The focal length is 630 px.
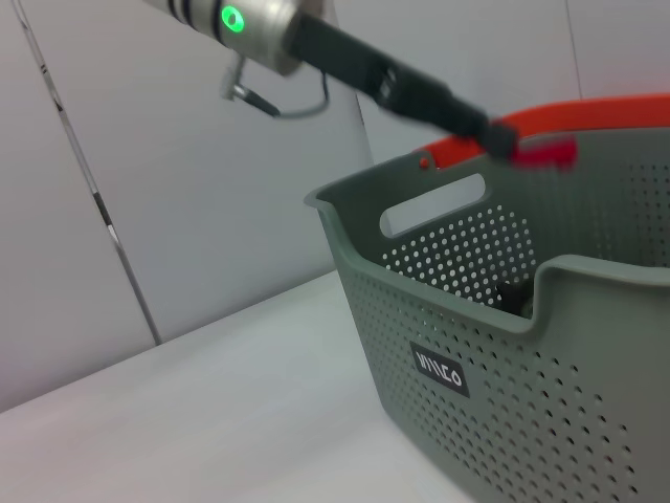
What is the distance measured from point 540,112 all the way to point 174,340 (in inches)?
21.73

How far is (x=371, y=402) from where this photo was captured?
57.0cm

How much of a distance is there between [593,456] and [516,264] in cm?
32.7

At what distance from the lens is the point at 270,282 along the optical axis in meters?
0.915

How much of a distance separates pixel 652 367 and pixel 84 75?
28.48 inches

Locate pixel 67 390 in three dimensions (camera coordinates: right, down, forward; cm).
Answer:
(-34.1, 17.1, 79.8)

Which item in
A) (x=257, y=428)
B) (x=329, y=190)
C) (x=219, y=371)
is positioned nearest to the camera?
(x=329, y=190)

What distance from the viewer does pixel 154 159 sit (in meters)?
0.816

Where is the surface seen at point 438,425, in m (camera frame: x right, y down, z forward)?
(0.063, 0.112, 0.412)

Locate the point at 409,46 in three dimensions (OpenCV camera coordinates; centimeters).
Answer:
(8.1, -24.4, 75.1)

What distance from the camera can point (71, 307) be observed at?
0.816 meters

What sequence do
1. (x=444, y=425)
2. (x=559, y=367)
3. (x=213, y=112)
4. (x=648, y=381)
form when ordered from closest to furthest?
1. (x=648, y=381)
2. (x=559, y=367)
3. (x=444, y=425)
4. (x=213, y=112)

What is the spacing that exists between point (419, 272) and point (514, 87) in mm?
219

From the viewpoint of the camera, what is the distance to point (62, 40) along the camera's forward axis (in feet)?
2.450

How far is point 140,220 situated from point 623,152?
0.579m

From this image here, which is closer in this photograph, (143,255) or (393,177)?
(393,177)

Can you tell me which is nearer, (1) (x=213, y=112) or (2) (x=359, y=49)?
(2) (x=359, y=49)

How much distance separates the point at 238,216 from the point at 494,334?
0.615 m

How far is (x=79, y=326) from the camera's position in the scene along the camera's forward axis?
825mm

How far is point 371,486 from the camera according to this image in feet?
1.525

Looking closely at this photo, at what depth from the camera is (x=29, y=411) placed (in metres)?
0.771

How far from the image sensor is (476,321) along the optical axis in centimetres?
30.3

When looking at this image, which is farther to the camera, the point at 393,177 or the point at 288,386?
the point at 288,386
